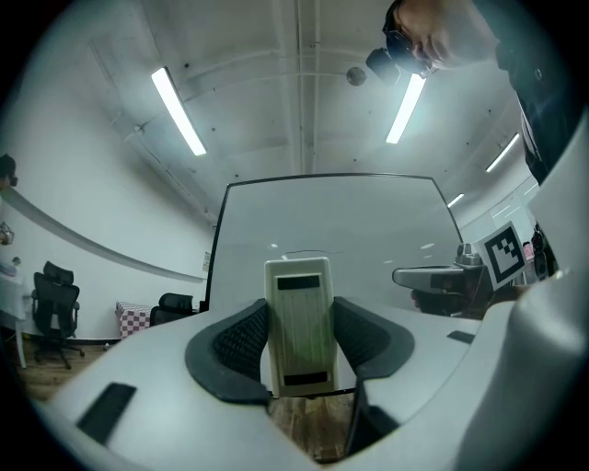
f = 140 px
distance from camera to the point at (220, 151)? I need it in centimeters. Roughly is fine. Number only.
231
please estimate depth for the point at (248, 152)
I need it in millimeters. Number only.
2457
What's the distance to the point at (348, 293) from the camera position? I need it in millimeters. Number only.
463
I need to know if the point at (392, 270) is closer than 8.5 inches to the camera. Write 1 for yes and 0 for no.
0
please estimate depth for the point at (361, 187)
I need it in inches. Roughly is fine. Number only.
26
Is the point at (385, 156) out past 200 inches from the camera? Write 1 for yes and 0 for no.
0
